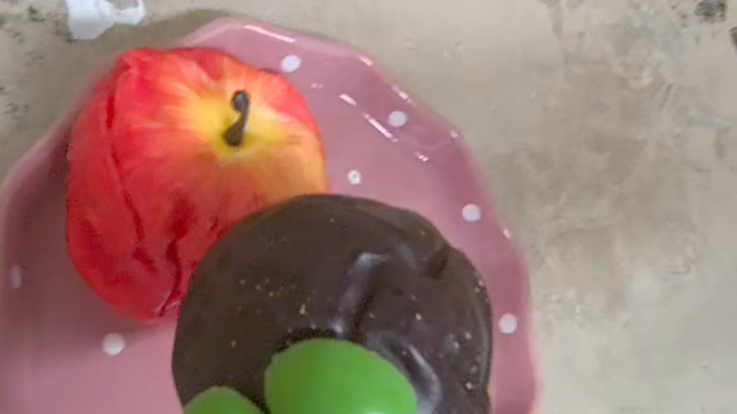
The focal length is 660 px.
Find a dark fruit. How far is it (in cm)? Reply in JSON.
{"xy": [333, 298], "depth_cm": 10.7}
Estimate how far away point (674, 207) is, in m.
0.352
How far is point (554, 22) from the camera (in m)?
0.353
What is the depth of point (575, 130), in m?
0.336
